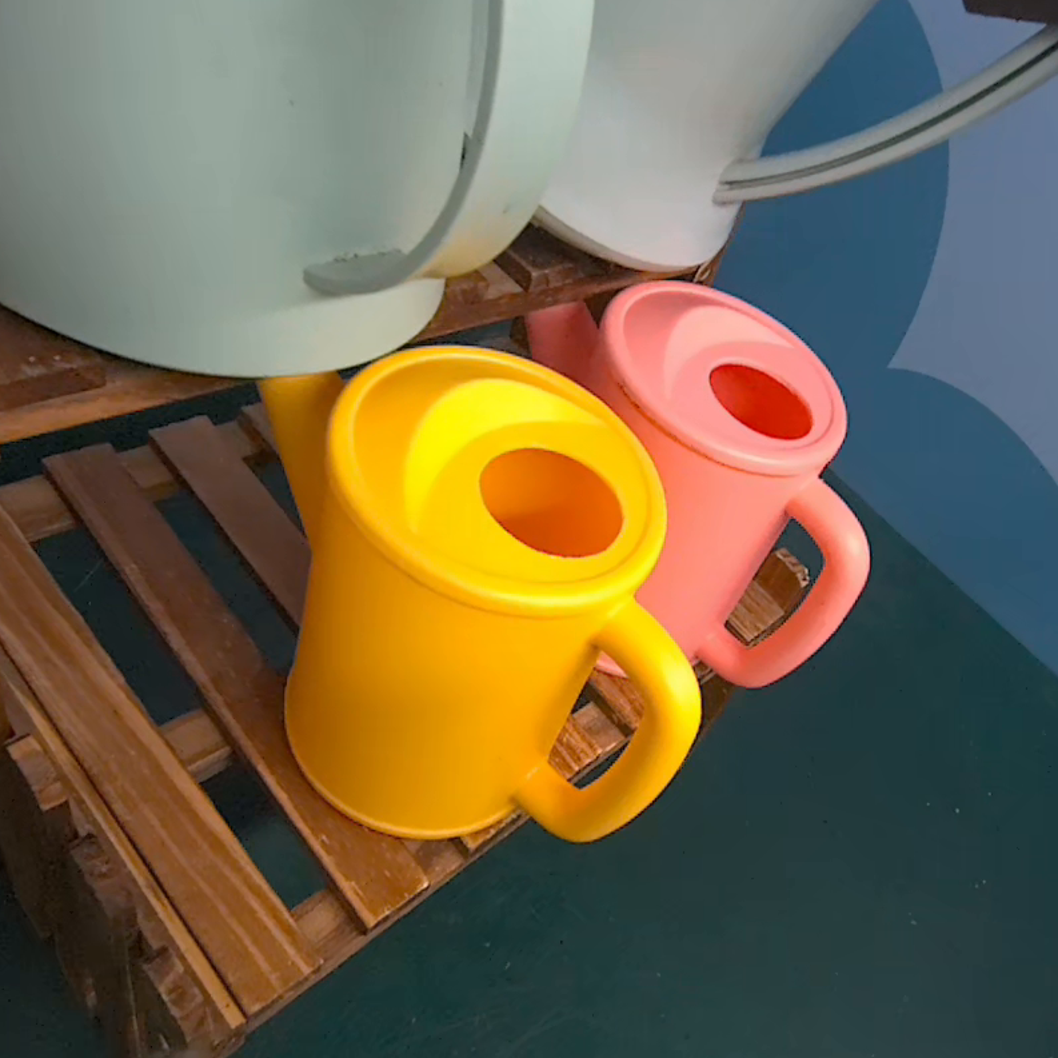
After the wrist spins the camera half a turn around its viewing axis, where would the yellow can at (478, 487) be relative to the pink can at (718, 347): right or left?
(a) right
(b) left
(a) right
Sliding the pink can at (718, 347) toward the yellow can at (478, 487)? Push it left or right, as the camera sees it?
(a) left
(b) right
(a) left
